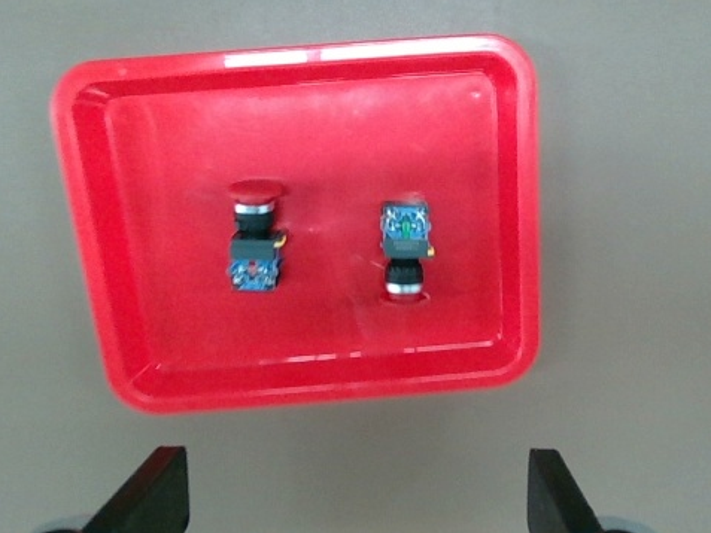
<question>Width across the red tray, please. I need it in metres.</question>
<answer>0.334</answer>
